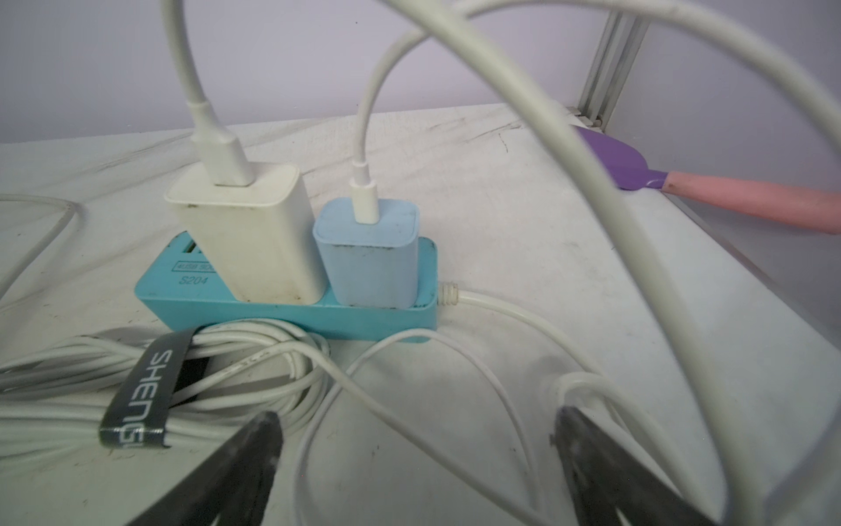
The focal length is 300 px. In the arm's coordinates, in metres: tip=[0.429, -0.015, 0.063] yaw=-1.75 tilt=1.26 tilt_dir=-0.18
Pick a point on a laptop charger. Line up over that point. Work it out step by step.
Laptop charger: at (245, 236)
Spot straight below the gripper: (418, 464)
Offset right in the image ≈ -0.071 m
Offset up in the image ≈ 0.058 m
Image right, in the arm's axes = (cos(yaw), sin(yaw)) = (cos(-1.75), sin(-1.75)) = (-0.178, -0.984)
Image up, in the arm's axes = (-sin(yaw), cos(yaw)) = (0.984, -0.178)
Move = offset right × image right + offset up × image up = -0.071 × (-0.178, -0.984) + 0.058 × (0.984, -0.178) = (0.070, 0.060) m
Goal = tip + move = (0.429, -0.015) + (0.070, 0.060) = (0.499, 0.045) m
Distance to move = √(0.070² + 0.060²) = 0.092 m
Already lined up (within 0.02 m)? 0.092 ≥ 0.02, so no
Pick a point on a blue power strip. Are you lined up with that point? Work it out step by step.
Blue power strip: at (291, 314)
Spot straight below the gripper: (418, 464)
Offset right in the image ≈ -0.066 m
Offset up in the image ≈ 0.057 m
Image right, in the arm's axes = (cos(yaw), sin(yaw)) = (cos(-1.75), sin(-1.75)) = (-0.178, -0.984)
Image up, in the arm's axes = (-sin(yaw), cos(yaw)) = (0.984, -0.178)
Move = offset right × image right + offset up × image up = -0.066 × (-0.178, -0.984) + 0.057 × (0.984, -0.178) = (0.068, 0.055) m
Goal = tip + move = (0.429, -0.015) + (0.068, 0.055) = (0.497, 0.040) m
Distance to move = √(0.068² + 0.055²) = 0.087 m
Lined up (within 0.02 m)? 0.087 ≥ 0.02, so no
